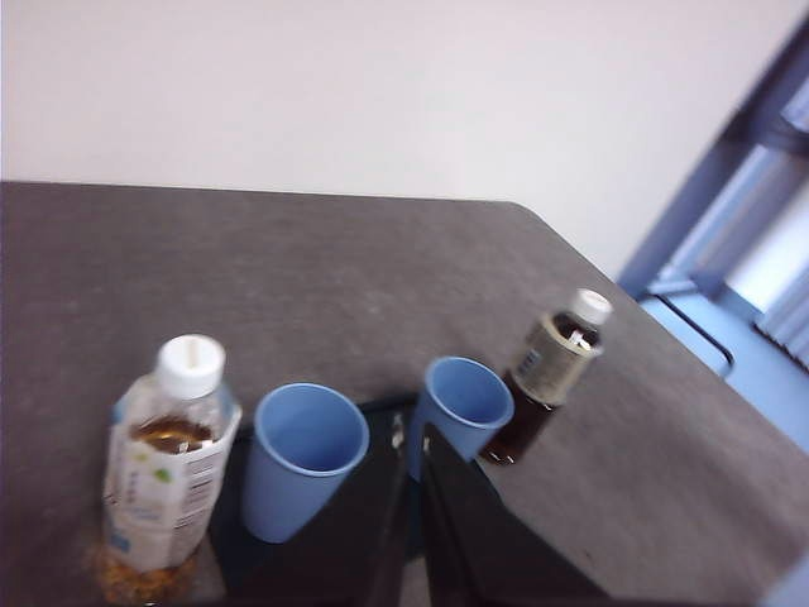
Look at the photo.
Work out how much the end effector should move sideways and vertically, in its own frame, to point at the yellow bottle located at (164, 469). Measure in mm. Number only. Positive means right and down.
-133, 118
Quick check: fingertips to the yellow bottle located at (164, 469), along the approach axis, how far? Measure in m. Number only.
0.150
